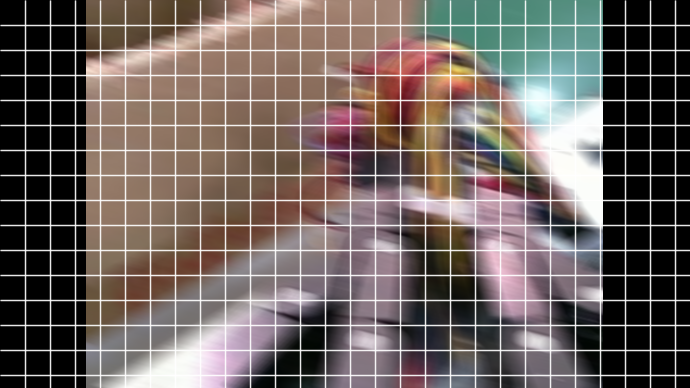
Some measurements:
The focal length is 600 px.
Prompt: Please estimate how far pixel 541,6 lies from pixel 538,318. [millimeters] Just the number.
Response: 1860

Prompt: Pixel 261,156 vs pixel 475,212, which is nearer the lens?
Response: pixel 475,212

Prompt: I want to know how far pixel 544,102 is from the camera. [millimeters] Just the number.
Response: 1575

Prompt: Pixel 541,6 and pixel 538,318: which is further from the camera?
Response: pixel 541,6

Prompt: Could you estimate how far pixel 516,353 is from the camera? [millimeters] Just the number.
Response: 87

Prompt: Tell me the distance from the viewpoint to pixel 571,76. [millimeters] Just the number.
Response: 1629

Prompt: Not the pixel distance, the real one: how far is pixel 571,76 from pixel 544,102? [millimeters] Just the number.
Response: 141

